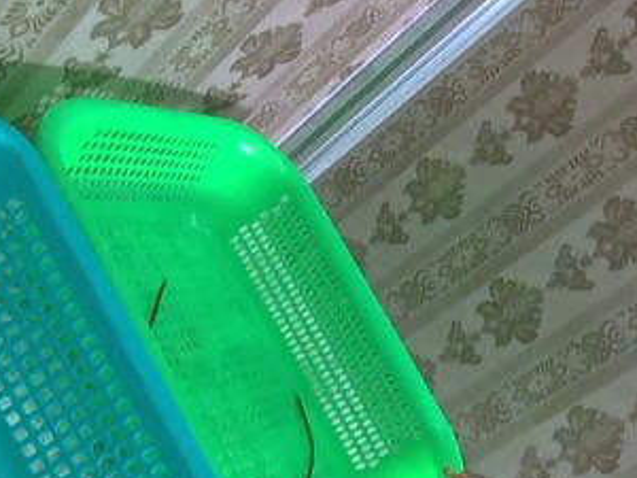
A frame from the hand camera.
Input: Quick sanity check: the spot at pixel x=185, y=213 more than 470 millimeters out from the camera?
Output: yes
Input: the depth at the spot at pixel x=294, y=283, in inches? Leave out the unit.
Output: 29.4
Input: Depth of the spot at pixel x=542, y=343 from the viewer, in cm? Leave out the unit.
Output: 75.0
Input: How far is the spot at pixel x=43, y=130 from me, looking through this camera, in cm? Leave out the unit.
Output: 55.9
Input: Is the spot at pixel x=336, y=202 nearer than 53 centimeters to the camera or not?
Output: no
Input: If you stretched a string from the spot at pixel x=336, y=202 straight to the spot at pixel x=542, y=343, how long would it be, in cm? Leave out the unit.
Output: 26.4
